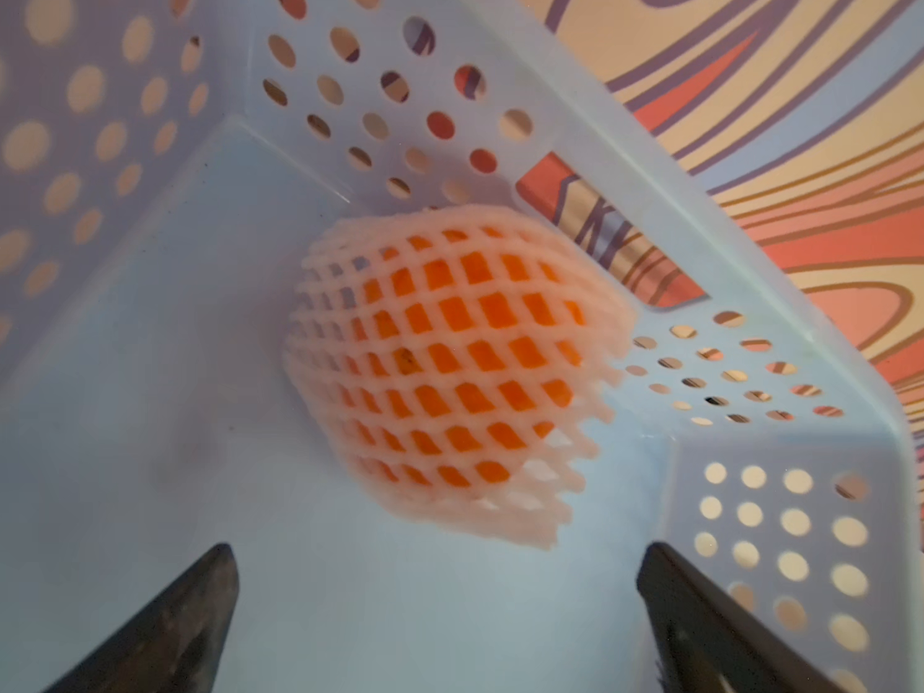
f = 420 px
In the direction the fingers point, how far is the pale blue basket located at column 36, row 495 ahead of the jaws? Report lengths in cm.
1.2 centimeters
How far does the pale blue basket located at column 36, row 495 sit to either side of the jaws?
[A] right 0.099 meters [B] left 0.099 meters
B
